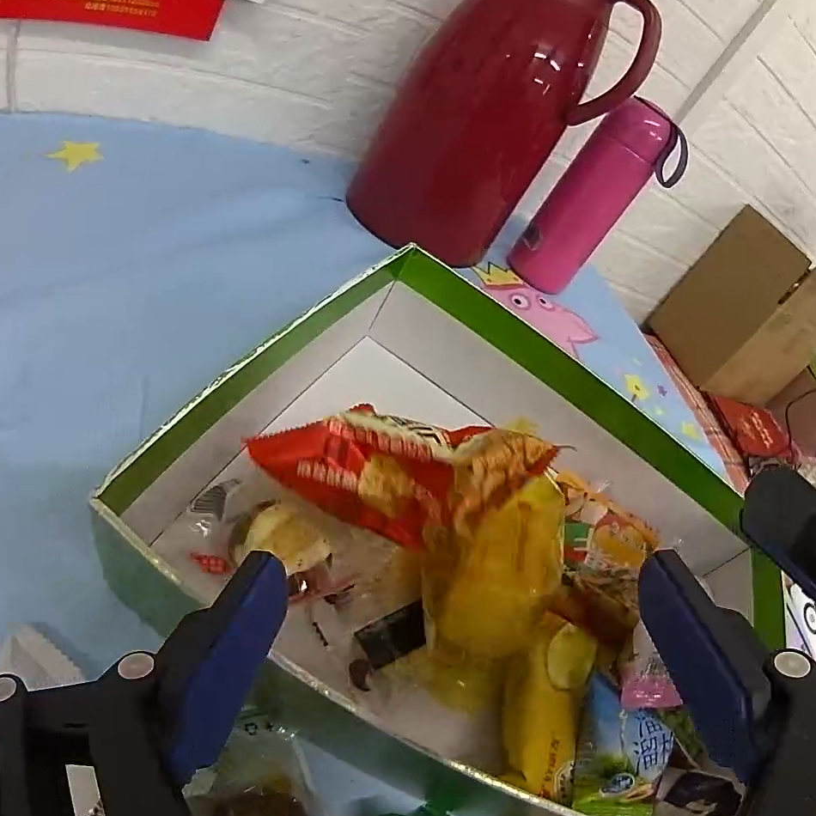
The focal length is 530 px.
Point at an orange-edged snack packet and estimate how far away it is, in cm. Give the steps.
Location: (396, 476)
Edges: (386, 536), (407, 419)
Size in the image = √((407 − 386)² + (536 − 419)²) = 119 px
Actual size ≈ 4.3 cm
Distance from the camera = focal length × actual size ÷ size in the image = 530 × 4.3 ÷ 119 = 19.2 cm
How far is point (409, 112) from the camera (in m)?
0.344
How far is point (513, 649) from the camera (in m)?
0.188
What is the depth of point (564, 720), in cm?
16.5
